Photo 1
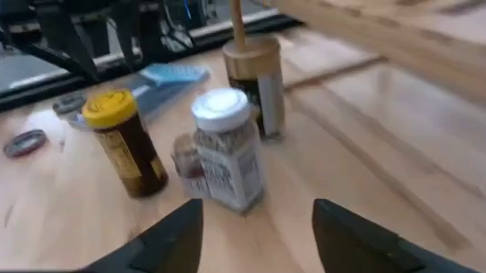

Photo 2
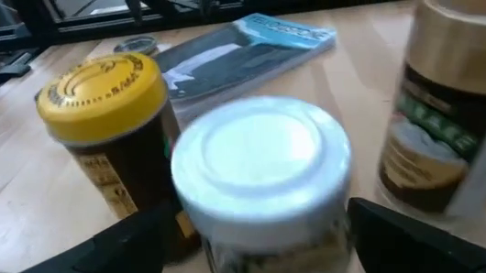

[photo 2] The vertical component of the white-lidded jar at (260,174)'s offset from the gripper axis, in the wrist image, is twenty-seven millimetres up.
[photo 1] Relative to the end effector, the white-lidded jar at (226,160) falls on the left.
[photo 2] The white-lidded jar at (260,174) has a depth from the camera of seventy-four millimetres.
